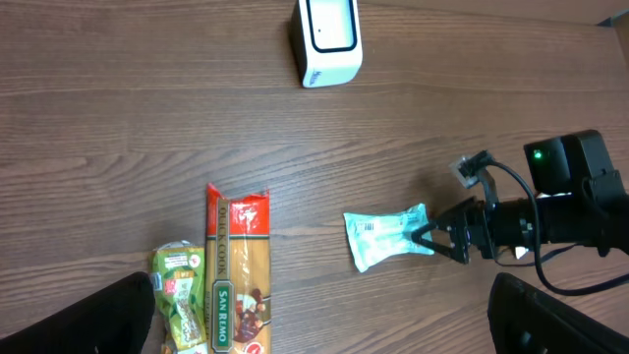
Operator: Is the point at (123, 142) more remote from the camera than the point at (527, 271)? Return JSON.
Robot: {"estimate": false}
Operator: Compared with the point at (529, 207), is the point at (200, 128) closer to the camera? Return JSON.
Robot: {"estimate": false}
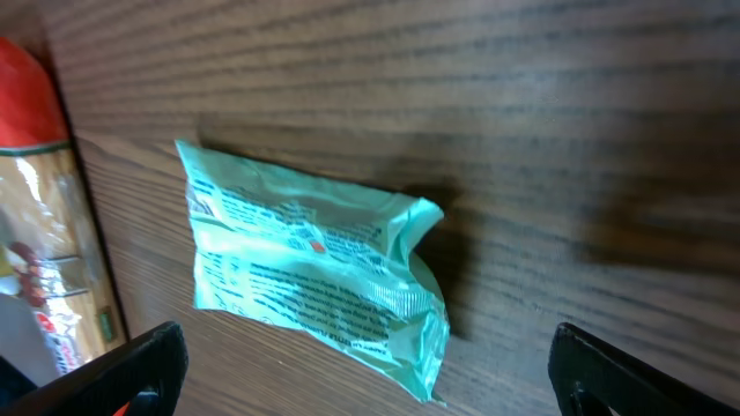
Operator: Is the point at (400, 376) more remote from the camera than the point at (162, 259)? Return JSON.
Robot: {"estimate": false}
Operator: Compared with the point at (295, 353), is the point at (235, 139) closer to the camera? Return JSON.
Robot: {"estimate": true}
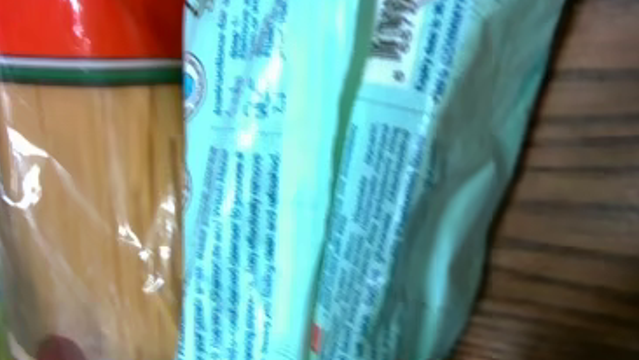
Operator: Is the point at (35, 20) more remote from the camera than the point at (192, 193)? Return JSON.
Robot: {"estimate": true}
